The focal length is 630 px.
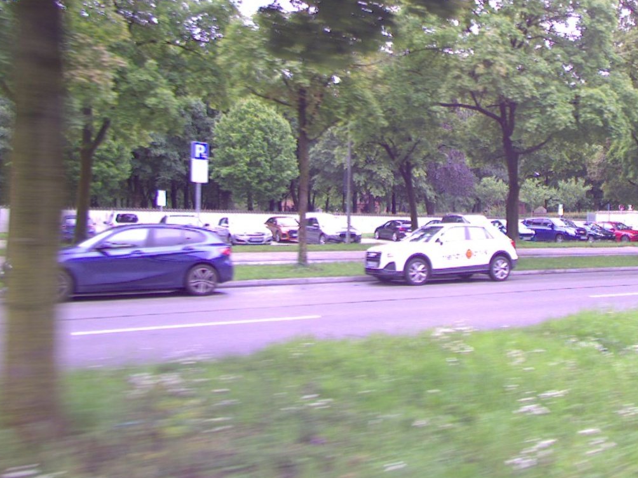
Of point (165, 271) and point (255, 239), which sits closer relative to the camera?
point (165, 271)

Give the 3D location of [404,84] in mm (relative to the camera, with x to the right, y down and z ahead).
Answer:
(2667, -4648, 19168)

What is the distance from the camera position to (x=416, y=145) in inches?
996

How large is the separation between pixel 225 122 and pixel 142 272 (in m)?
36.9

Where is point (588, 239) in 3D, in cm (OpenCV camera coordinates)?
(1391, 4, 3089)

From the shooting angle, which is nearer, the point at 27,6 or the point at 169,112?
the point at 27,6

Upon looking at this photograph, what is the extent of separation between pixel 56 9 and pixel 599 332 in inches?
227

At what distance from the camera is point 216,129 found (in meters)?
48.6

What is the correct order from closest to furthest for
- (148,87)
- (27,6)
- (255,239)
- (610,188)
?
(27,6) < (148,87) < (255,239) < (610,188)

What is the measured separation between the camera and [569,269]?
19.8 meters

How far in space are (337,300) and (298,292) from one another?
1.74m

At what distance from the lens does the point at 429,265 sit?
15.4 m

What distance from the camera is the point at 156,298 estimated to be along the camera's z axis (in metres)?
13.4

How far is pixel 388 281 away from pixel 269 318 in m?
6.53

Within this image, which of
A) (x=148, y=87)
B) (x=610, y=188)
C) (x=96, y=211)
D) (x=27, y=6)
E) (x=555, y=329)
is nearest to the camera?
(x=27, y=6)

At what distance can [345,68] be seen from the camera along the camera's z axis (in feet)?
16.0

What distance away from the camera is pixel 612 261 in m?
21.1

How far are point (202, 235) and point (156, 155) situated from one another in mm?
45911

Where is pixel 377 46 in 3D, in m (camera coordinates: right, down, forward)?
(0.50, -1.56, 5.21)

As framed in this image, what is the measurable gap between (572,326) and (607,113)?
1263 cm

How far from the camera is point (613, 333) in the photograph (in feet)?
20.9

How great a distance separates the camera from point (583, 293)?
11.8 meters

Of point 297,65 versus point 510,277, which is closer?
point 297,65
